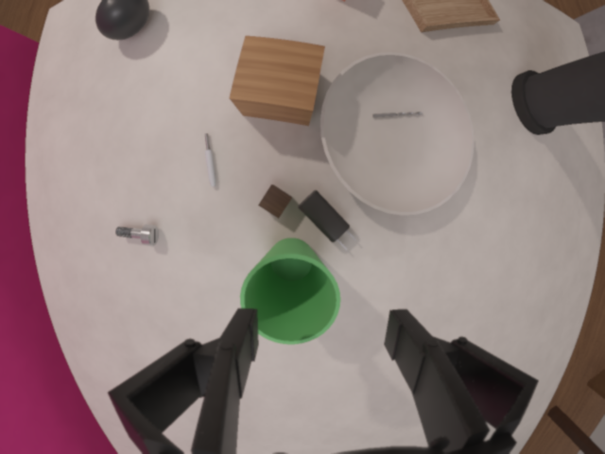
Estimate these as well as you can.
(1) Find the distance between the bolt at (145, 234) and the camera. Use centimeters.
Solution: ~25.2 centimeters
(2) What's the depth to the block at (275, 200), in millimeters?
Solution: ~250 millimeters
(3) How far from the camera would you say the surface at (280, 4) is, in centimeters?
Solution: ~23.7 centimeters
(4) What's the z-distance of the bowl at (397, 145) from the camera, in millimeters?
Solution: ~263 millimeters
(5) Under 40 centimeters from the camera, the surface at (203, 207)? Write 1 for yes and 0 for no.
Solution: 1
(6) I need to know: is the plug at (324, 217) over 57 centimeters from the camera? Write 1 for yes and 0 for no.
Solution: 0
